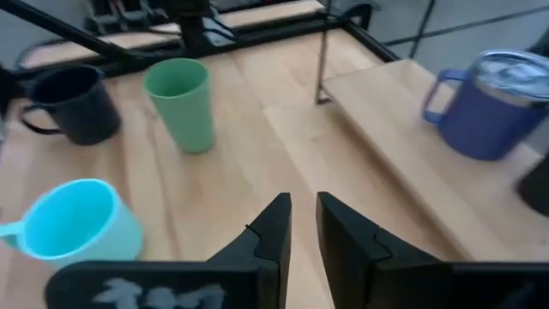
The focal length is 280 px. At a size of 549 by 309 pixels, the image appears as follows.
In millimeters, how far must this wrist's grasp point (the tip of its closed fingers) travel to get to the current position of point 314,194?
283

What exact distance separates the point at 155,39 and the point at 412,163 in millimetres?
604

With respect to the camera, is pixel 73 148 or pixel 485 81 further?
pixel 73 148

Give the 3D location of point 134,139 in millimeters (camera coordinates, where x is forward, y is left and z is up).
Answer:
(452, 231, 26)

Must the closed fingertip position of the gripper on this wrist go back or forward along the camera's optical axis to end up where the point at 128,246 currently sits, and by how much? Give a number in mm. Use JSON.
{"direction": "forward", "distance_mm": 192}

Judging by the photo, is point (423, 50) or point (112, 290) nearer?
point (112, 290)

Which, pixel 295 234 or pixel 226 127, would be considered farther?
pixel 226 127

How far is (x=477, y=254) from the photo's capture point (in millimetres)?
286

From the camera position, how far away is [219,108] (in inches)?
19.69

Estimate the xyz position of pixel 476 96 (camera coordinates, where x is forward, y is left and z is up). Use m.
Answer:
(0.322, -0.236, 0.069)

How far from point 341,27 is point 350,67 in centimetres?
17.3

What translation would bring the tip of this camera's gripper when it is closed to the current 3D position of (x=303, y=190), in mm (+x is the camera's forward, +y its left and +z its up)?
(281, -29, -31)

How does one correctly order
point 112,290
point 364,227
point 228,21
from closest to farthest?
point 112,290 < point 364,227 < point 228,21

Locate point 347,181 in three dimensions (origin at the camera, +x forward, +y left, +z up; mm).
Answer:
(400, -105, -38)

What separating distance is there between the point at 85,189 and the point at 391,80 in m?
0.477

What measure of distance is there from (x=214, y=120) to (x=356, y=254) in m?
0.442

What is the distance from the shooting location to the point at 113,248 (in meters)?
0.281

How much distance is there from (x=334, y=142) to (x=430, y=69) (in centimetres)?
199.6

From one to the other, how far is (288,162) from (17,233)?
1.047ft

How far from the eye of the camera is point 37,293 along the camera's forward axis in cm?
30.3

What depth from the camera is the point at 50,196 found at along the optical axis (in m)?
0.281

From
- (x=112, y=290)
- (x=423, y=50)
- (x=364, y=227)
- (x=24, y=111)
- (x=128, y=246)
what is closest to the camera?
(x=112, y=290)

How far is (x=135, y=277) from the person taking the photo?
0.034 metres

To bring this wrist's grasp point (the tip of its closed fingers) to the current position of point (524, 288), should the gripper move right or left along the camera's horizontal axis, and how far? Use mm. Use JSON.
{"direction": "right", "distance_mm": 21}

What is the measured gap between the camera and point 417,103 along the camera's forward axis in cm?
43.9

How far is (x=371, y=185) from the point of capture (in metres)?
0.395

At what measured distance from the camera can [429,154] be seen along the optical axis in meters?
0.372
